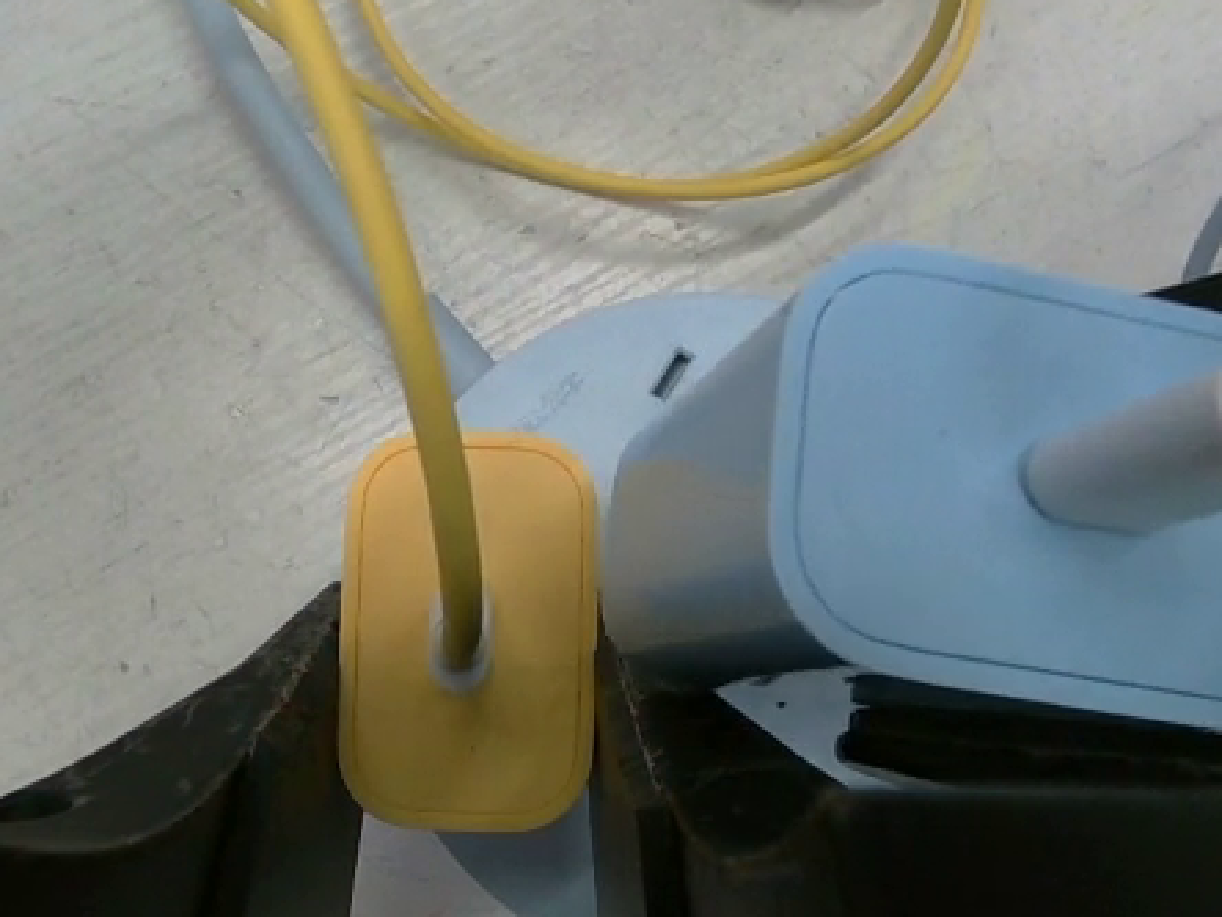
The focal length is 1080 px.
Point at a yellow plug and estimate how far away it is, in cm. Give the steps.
Position in the image: (480, 750)
Endpoints: (342, 630), (595, 635)
Span in pixels = √((595 - 342)² + (635 - 630)²) = 253 px
True span ≈ 2.7 cm
Depth = focal length × true span / span in pixels = 1080 × 2.7 / 253 = 11.5 cm
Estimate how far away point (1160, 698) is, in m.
0.064
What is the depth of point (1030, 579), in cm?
6.4
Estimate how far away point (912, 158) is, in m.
0.193
